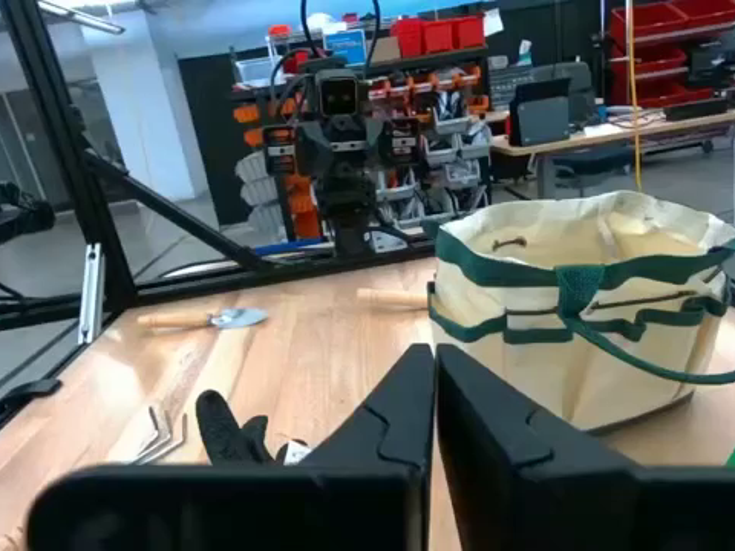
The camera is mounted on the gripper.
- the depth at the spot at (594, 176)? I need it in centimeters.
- 292.3 centimeters.
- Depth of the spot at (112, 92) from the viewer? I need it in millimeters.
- 4817 millimeters.
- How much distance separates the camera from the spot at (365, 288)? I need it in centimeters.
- 67.5 centimeters.
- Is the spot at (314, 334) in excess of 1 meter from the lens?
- No.
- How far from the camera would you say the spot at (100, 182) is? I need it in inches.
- 28.8 inches.
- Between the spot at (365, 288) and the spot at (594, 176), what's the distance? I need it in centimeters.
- 270.7 centimeters.
